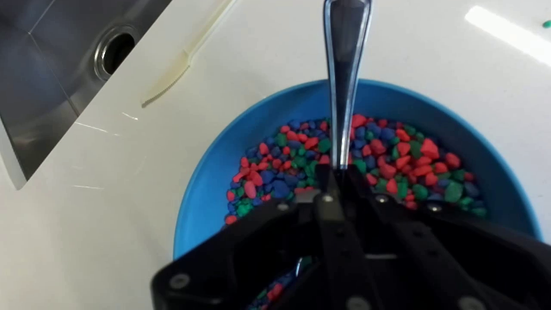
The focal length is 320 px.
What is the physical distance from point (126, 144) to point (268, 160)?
0.18 m

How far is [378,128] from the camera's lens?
0.563 feet

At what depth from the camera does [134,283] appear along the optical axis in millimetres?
273

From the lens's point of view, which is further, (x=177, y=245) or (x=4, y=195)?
(x=4, y=195)

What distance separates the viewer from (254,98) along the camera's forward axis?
263mm

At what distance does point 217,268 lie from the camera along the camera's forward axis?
0.09 meters

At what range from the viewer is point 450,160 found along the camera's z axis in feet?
0.49

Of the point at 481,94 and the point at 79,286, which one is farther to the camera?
the point at 79,286

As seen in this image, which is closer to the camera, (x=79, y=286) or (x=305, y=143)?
(x=305, y=143)

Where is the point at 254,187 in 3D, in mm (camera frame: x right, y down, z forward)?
(-15, 20, 200)

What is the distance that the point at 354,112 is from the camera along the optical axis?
0.589ft

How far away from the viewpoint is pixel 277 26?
26.8 centimetres

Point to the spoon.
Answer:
[346, 65]

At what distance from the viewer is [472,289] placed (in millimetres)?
73

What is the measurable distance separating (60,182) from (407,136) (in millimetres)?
351

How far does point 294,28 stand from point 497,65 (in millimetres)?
147

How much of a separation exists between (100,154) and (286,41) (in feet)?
0.72

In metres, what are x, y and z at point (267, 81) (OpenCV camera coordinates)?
(-0.009, -0.062, 0.261)
